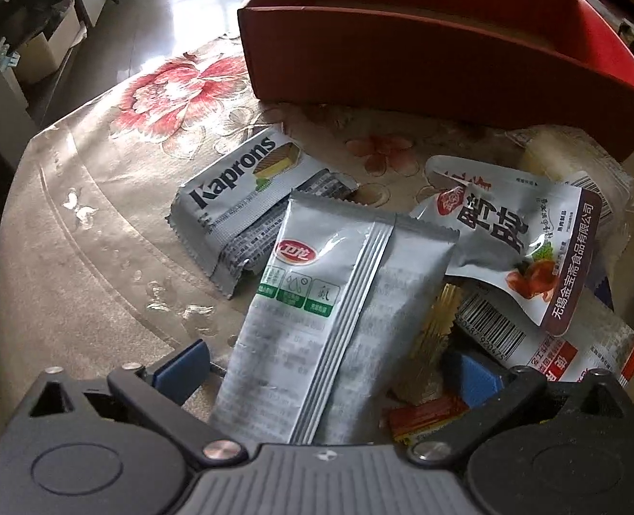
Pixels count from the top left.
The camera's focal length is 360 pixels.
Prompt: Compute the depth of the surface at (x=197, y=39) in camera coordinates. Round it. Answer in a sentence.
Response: The distance between the camera and the surface at (x=197, y=39) comes out to 77 centimeters.

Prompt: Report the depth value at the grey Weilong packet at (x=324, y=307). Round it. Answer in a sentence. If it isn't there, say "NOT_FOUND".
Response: Seen from the camera, the grey Weilong packet at (x=324, y=307) lies at a depth of 13 centimeters.

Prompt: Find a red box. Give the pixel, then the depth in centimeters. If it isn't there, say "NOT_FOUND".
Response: (x=448, y=72), 18 centimeters

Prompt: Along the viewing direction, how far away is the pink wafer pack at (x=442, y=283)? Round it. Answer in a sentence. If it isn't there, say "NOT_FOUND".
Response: NOT_FOUND

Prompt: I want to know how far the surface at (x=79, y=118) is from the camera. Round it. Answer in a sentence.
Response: The estimated depth of the surface at (x=79, y=118) from the camera is 22 centimeters.

